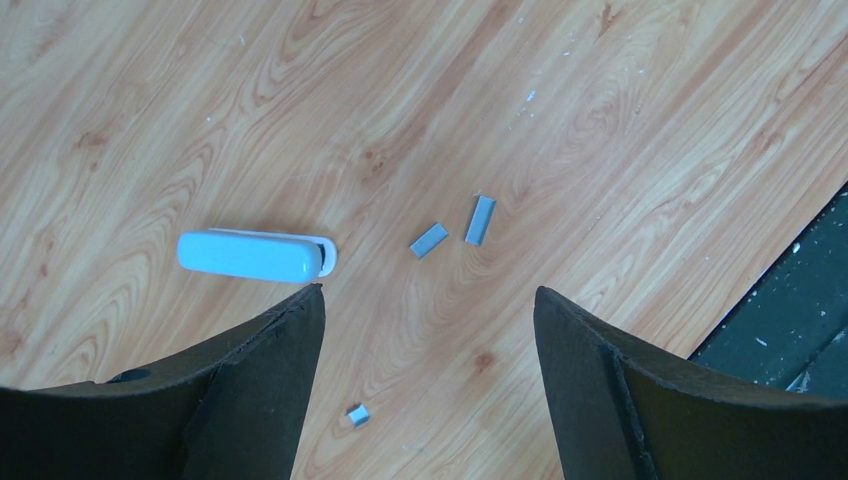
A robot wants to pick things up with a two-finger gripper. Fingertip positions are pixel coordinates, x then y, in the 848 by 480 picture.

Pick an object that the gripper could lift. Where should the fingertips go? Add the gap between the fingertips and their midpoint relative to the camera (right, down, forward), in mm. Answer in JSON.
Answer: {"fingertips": [[258, 286], [261, 218]], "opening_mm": 50, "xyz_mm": [-125, 6, 314]}

